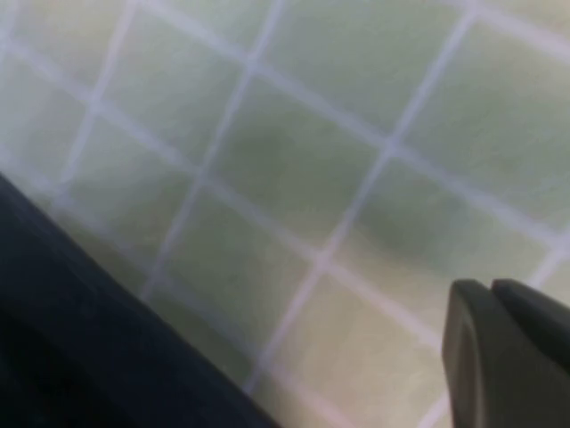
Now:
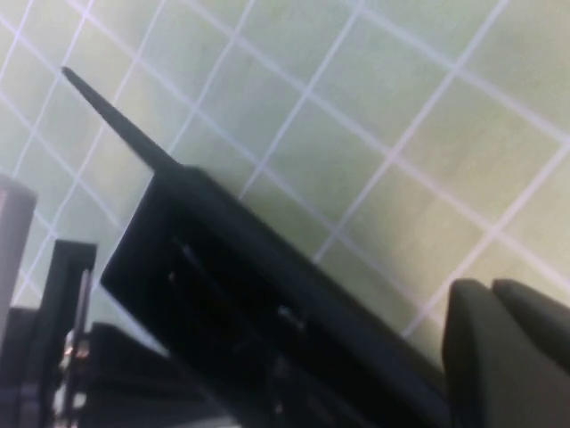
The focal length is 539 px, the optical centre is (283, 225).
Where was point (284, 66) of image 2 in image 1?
[69, 75]
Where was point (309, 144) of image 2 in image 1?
[109, 168]
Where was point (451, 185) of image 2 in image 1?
[269, 209]
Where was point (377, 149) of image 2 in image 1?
[183, 170]
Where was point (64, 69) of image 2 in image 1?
out of view
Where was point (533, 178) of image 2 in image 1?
[356, 193]
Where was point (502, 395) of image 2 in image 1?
on the gripper
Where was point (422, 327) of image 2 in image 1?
[258, 382]
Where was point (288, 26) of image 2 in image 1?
[67, 25]
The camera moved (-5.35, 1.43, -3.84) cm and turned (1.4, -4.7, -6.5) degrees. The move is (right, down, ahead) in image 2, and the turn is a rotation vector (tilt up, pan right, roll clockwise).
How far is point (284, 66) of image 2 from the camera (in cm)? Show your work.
In image 1: (69, 75)
Lens distortion: small
Corrected for the turn = (69, 75) rotated by (-1.4, 4.7, 6.5) degrees = (137, 73)
Shift in x = 137 − 284 = -147 px
Pixels from centre = 137 − 283 = -146 px
Depth = (focal length × move right − pixels from centre × move ahead) ÷ shift = (539 × (-5.35) − (-146) × (-3.84)) ÷ (-147) = (-2883.65 − 560.64) ÷ (-147) = -3444.29 ÷ (-147) = 23.4 cm
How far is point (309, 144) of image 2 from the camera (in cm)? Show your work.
In image 1: (109, 168)
Lens distortion: small
Corrected for the turn = (109, 168) rotated by (-1.4, 4.7, 6.5) degrees = (164, 166)
Shift in x = 164 − 309 = -145 px
Pixels from centre = 164 − 283 = -119 px
Depth = (focal length × move right − pixels from centre × move ahead) ÷ shift = (539 × (-5.35) − (-119) × (-3.84)) ÷ (-145) = (-2883.65 − 456.96) ÷ (-145) = -3340.61 ÷ (-145) = 23.0 cm
